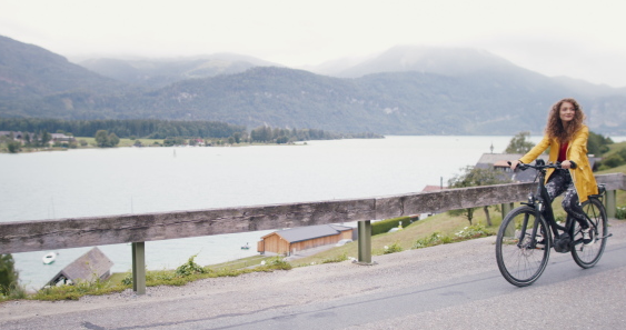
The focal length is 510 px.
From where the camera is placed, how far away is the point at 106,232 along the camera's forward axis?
18.9ft

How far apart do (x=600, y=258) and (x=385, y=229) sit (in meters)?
48.0

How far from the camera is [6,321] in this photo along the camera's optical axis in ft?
16.5

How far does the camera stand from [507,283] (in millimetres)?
6408

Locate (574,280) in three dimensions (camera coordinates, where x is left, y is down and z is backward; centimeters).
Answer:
(-333, 147, -651)

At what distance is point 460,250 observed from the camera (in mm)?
8643

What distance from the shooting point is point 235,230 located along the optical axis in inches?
253

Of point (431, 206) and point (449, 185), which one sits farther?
point (449, 185)

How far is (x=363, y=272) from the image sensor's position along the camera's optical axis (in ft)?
23.5

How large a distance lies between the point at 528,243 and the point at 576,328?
153cm

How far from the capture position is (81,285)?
6335 mm

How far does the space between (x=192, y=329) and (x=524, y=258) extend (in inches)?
157

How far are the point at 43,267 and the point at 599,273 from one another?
5059 centimetres

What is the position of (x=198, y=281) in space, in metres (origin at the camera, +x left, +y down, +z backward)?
(1.53, 1.56, -6.78)

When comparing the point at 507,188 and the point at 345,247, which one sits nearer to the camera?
the point at 507,188

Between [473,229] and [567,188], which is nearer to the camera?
[567,188]

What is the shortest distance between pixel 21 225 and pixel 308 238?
46.0 meters

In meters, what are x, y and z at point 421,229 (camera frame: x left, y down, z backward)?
(-9.61, 5.70, -44.97)

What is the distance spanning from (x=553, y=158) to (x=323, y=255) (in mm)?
33900

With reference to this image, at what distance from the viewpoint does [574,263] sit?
7474 mm

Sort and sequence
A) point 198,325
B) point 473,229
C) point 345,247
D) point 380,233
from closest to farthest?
point 198,325
point 473,229
point 345,247
point 380,233

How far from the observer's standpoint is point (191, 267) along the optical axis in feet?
23.6

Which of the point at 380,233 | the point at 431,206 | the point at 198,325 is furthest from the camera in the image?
the point at 380,233
